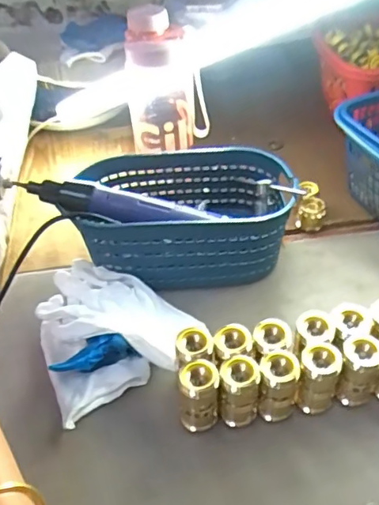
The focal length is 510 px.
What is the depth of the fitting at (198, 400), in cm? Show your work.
Edges: (198, 359), (198, 432)
Actual size: about 6.1 cm
Apparent size = 432 - 359 = 73 px
Distance = focal length * actual size / apparent size = 510 * 6.1 / 73 = 42.6 cm
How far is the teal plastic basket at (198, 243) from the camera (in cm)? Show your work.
Edges: (74, 220), (294, 206)
Actual size: about 24.6 cm
Apparent size = sqrt((294 - 74)^2 + (220 - 206)^2) = 220 px
Distance = focal length * actual size / apparent size = 510 * 24.6 / 220 = 57.0 cm
